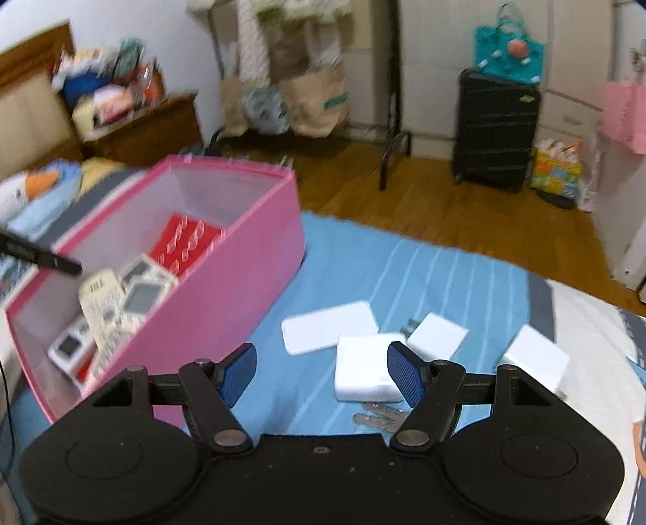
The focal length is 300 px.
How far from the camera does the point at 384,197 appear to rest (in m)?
1.239

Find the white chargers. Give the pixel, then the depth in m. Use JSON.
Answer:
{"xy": [368, 365], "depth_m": 0.216}

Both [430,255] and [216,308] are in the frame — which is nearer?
[216,308]

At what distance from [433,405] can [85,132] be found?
125.6 cm

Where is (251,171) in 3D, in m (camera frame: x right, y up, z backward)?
(-0.072, 0.093, -0.300)

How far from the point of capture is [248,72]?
1.035 meters

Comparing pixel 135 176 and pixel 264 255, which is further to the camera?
pixel 135 176

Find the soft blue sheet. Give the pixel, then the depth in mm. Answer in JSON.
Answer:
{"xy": [407, 266], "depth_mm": 330}

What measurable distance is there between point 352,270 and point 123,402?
10.99 inches

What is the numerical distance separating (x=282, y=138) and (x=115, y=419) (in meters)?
1.914

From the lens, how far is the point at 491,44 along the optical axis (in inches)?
33.24

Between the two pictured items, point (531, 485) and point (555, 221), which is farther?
point (555, 221)

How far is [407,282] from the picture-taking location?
31.2cm

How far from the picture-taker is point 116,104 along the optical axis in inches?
30.09

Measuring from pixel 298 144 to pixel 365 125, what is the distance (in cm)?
40.1

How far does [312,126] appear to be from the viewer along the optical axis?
4.351ft

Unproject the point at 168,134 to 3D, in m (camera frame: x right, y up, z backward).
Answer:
(-0.580, 0.492, -0.992)

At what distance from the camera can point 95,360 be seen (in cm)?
21.5

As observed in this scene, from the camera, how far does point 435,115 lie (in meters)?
1.314

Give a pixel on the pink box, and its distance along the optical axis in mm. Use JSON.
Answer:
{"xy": [225, 290], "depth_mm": 242}
